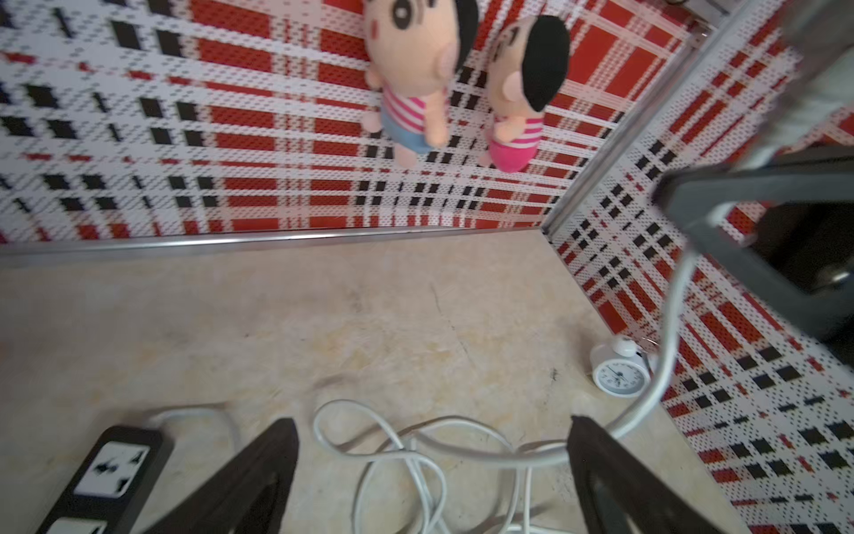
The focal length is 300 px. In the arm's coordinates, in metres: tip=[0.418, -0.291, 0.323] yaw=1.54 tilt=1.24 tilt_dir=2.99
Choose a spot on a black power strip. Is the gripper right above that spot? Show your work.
Black power strip: pixel (102, 499)
Going straight down, the gripper lands at: (333, 523)
Gap right in the picture ≈ -0.193 m
Gap up in the picture ≈ 0.007 m
Picture right, in the arm's axes = (cos(yaw), sin(yaw)) = (cos(1.54), sin(1.54)) = (0.031, 1.000)
Picture up, in the arm's axes = (-sin(yaw), cos(yaw)) = (-1.000, 0.031)
Move = gap right * picture right + gap up * picture up = -0.193 * (0.031, 1.000) + 0.007 * (-1.000, 0.031) = (-0.013, -0.193) m
Target = tip + move = (0.418, -0.291) + (-0.013, -0.193) = (0.405, -0.484) m
Length of the move = sqrt((-0.013)^2 + (-0.193)^2) = 0.193 m
Lined up (within 0.02 m)? 0.193 >= 0.02, so no
